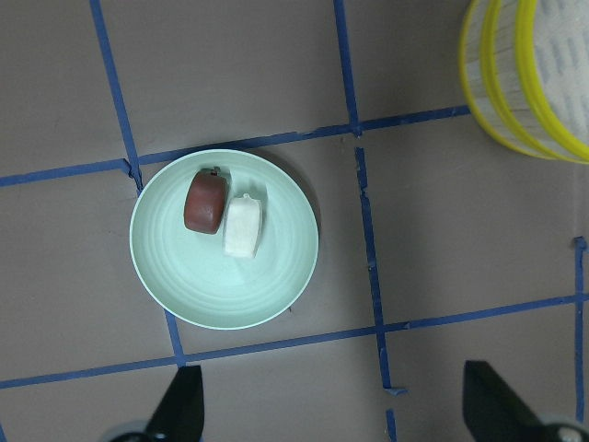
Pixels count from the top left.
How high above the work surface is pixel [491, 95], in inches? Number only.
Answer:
2.0
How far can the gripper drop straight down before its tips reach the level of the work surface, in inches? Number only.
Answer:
12.7
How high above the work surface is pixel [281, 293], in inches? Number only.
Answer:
0.6
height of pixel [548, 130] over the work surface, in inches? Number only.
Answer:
4.2
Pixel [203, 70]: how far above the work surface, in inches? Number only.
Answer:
0.0
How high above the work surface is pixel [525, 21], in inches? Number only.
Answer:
4.3
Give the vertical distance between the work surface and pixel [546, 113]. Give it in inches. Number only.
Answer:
4.4
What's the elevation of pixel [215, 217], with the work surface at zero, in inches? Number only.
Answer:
1.7
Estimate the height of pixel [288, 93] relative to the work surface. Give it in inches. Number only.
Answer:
0.0
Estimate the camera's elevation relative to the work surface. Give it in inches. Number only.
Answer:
18.3
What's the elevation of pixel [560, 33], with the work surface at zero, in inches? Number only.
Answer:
3.5
